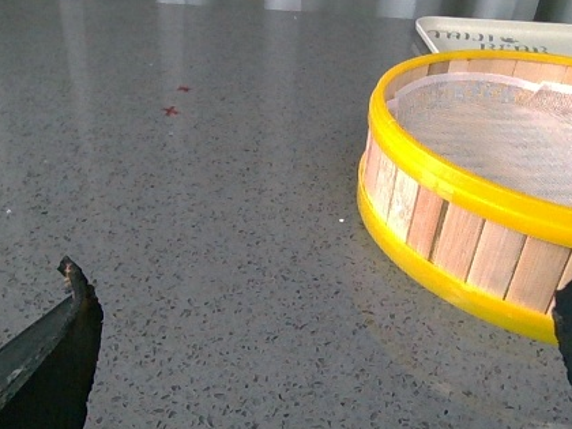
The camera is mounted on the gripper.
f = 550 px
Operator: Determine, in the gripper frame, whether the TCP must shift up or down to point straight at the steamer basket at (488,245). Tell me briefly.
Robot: Shift down.
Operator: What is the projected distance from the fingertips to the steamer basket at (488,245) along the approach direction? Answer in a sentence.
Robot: Only counting the approach direction, the steamer basket is forward of the fingertip plane by 11.7 centimeters.
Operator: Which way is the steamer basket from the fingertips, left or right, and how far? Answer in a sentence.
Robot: The horizontal offset in the image from the tool tip to the steamer basket is 8.5 centimeters right.
